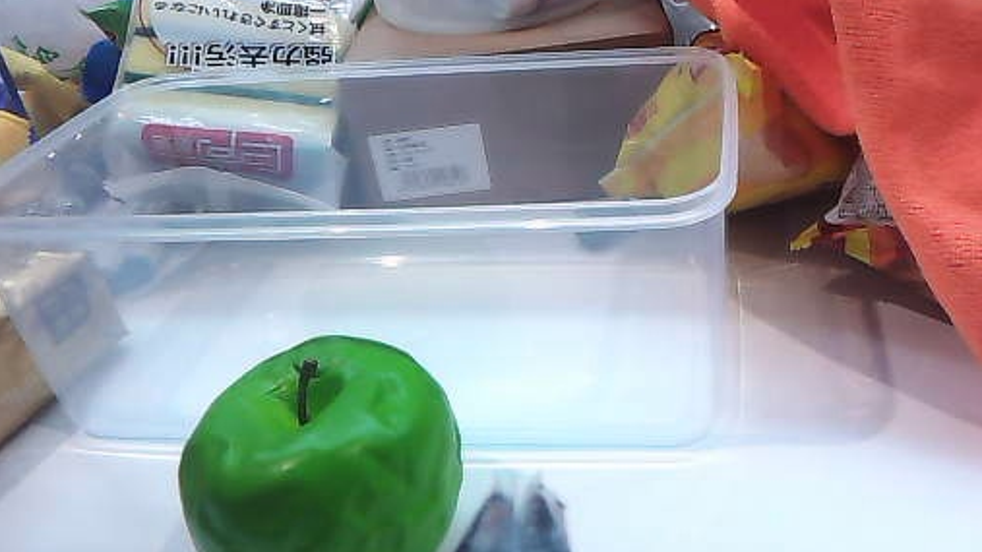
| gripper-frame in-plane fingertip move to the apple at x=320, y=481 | left 0.063m, down 0.086m |
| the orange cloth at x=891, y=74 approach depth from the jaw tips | 0.212m |
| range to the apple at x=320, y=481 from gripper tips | 0.144m |
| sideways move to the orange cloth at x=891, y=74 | right 0.114m |
